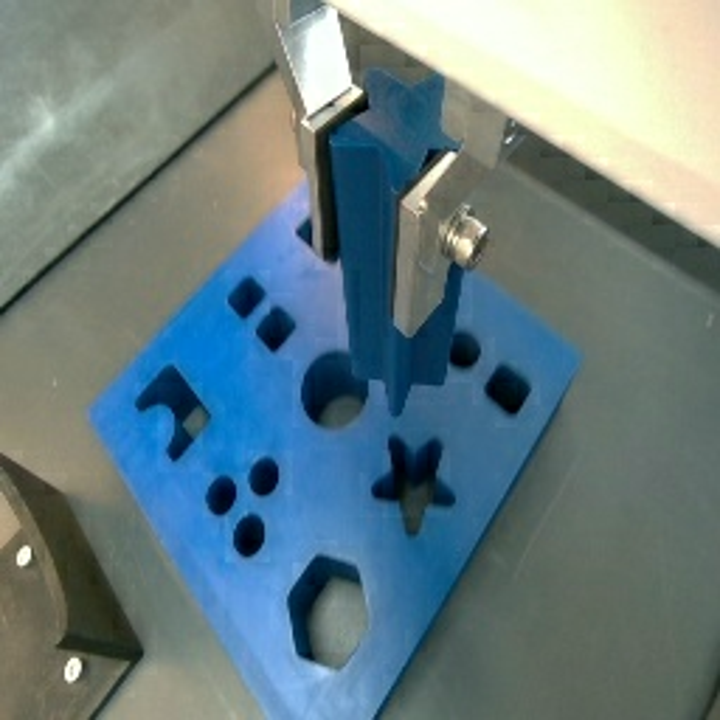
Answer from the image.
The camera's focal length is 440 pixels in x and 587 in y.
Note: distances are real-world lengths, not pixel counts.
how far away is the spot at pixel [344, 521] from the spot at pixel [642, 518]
19 cm
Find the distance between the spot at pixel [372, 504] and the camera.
25 cm
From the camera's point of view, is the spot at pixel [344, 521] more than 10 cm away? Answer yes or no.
Yes
